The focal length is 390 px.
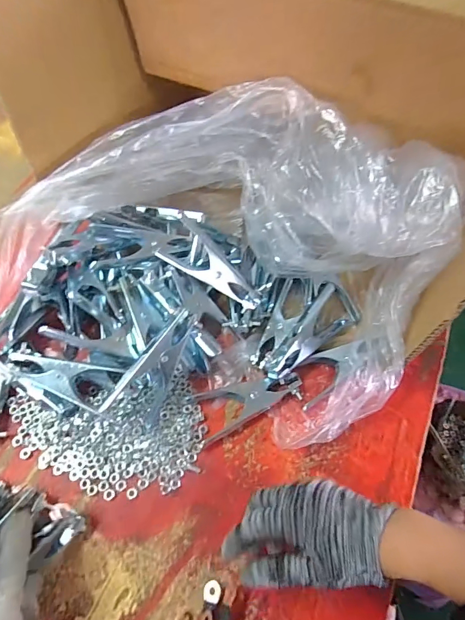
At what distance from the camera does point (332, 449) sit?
436mm

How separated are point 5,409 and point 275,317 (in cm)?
33.2

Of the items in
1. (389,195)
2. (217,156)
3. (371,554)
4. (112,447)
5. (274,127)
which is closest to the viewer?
(371,554)

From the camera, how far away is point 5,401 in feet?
1.456

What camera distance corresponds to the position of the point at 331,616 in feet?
1.160

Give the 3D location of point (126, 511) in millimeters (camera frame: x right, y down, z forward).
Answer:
(-107, 204, 392)

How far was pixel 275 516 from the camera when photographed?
307mm

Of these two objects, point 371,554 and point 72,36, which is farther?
point 72,36

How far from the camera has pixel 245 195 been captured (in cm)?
51.0

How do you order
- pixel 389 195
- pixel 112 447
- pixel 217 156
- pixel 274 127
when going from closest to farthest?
1. pixel 389 195
2. pixel 112 447
3. pixel 274 127
4. pixel 217 156

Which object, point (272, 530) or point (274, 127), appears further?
point (274, 127)

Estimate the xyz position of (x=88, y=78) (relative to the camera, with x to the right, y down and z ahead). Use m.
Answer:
(-0.176, -0.282, 0.473)

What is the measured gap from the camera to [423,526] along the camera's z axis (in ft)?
0.978

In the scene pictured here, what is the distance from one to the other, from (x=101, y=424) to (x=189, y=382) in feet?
0.353

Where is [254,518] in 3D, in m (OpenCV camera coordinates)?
(0.018, 0.170, 0.316)

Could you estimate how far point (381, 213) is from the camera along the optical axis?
1.208 feet

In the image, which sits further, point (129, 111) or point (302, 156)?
point (129, 111)

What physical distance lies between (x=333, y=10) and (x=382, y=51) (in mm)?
59

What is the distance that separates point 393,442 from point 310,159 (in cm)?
33.2

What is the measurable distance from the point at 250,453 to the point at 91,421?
180mm

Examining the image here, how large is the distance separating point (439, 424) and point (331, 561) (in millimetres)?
604

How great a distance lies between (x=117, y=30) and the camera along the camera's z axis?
0.467 m

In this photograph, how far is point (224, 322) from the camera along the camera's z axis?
1.554 feet
